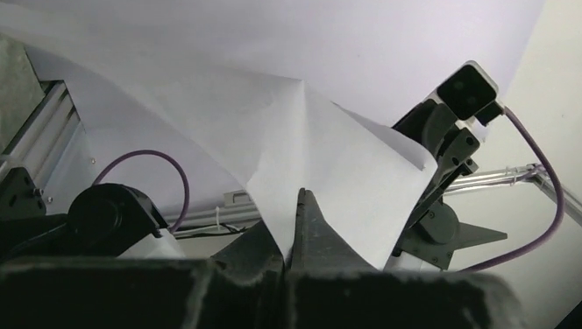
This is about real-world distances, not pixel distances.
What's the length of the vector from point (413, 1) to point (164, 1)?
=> 15.4 in
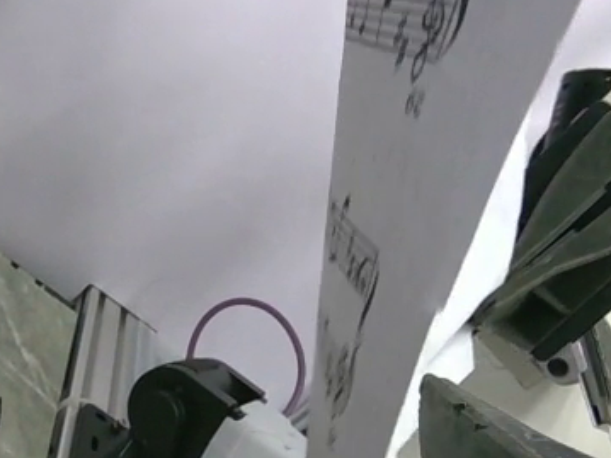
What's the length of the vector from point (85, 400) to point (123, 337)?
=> 5.6 in
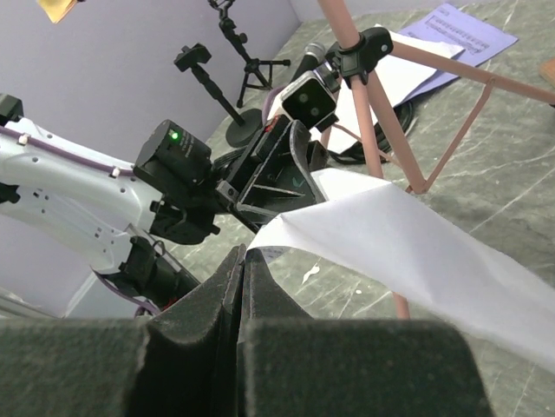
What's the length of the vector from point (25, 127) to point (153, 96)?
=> 19.5 in
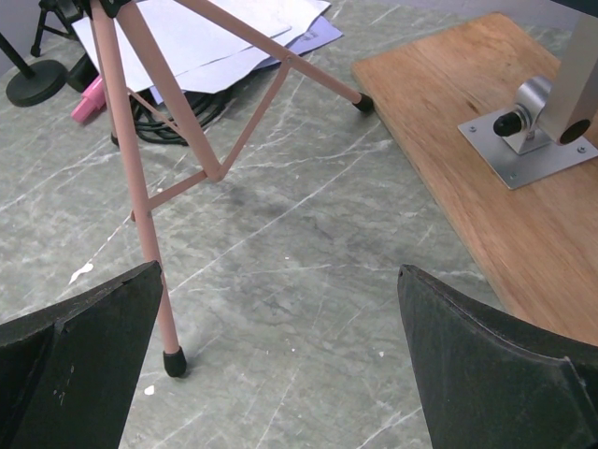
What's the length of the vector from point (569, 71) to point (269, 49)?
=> 10.0 in
